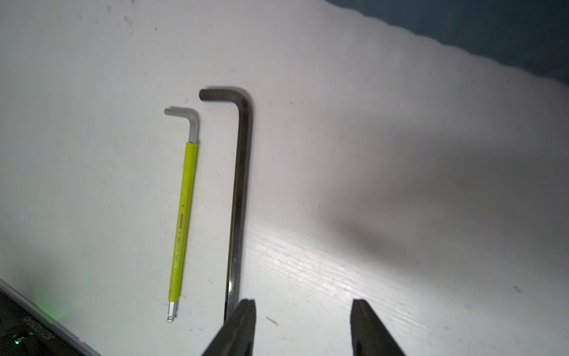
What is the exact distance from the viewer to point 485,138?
0.122 meters

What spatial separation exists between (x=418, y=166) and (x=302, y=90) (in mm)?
87

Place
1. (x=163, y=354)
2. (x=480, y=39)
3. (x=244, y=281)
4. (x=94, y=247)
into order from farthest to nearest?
(x=94, y=247) > (x=163, y=354) > (x=244, y=281) > (x=480, y=39)

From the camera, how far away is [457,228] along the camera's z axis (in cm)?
12.7

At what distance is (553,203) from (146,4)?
0.308 meters

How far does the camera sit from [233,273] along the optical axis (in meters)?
0.172

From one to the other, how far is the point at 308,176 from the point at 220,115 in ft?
0.266

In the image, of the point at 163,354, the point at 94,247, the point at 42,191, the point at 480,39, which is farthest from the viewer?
the point at 42,191

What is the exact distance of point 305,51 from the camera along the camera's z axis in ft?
0.505

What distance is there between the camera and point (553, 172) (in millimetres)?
113

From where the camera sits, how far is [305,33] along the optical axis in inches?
6.06

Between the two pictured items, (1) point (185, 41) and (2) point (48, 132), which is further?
(2) point (48, 132)

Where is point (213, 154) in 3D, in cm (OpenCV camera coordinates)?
(-5.5, -1.7, 17.9)

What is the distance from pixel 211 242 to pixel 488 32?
8.59 inches

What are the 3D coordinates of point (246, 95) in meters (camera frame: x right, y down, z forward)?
(-0.027, -0.056, 0.168)

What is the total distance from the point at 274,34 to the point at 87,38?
0.183 metres

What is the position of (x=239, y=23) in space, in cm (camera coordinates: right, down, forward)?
(-3.2, -10.5, 16.9)

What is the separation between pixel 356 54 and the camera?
14.4 centimetres

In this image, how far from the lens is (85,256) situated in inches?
8.95

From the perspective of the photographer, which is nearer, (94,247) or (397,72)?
(397,72)

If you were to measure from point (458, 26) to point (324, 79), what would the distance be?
7.8 centimetres

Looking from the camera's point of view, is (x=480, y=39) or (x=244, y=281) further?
(x=244, y=281)

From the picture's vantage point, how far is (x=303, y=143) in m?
0.155
